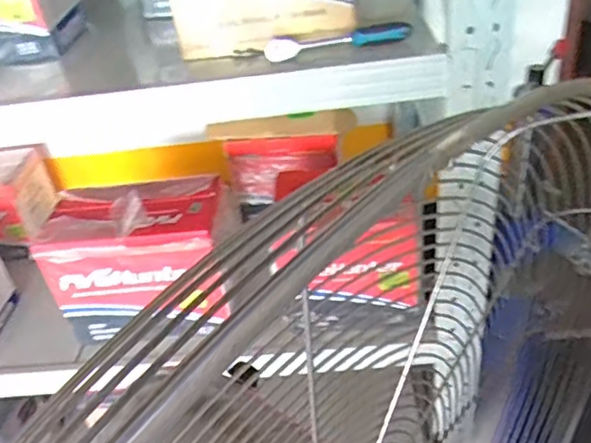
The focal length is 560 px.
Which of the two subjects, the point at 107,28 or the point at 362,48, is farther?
the point at 107,28

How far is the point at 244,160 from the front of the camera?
1.18 metres

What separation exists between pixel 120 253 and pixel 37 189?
51.2 cm

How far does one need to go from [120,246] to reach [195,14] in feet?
1.31

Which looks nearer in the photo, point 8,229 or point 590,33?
point 8,229

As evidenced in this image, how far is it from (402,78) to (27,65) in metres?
0.58

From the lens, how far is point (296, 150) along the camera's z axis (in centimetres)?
115.4

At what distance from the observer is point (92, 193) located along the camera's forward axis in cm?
104.1

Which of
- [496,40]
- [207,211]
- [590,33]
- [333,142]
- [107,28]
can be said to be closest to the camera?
[496,40]

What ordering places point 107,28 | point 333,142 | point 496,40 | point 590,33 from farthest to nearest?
point 590,33, point 107,28, point 333,142, point 496,40

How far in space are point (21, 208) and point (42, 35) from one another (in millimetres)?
535

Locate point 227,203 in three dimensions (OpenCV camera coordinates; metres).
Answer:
(-0.134, -0.035, 1.105)

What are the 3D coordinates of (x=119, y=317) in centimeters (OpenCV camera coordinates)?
(-32.1, 17.4, 103.1)

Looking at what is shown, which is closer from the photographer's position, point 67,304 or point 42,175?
point 67,304

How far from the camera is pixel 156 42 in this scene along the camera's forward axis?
1024 mm

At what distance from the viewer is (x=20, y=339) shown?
1.19 metres

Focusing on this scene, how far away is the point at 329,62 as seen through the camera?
0.75m

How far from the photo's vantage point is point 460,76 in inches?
27.28

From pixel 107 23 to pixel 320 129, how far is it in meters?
0.56

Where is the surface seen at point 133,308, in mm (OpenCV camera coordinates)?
(-292, 157, 1020)

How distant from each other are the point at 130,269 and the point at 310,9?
52.5 centimetres

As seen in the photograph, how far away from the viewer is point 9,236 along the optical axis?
4.018ft

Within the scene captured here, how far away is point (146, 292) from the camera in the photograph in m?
1.00
